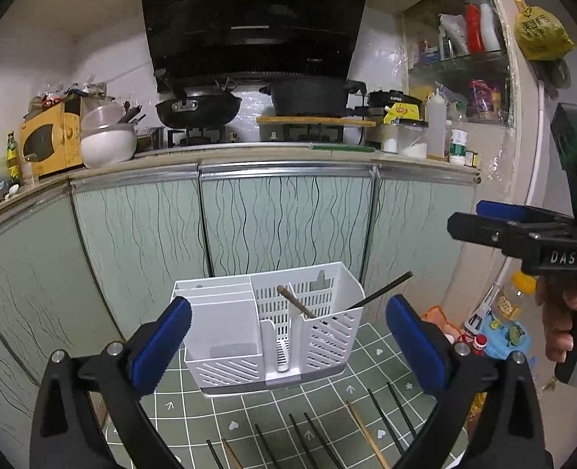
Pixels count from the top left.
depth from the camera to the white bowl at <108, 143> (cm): 47.0
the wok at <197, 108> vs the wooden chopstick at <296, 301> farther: wok
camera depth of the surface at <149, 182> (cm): 52.6
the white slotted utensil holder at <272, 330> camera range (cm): 26.8
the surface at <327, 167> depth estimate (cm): 56.8
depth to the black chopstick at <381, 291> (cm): 26.3
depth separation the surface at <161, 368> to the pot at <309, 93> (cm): 61.5
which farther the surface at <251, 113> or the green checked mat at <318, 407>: surface at <251, 113>
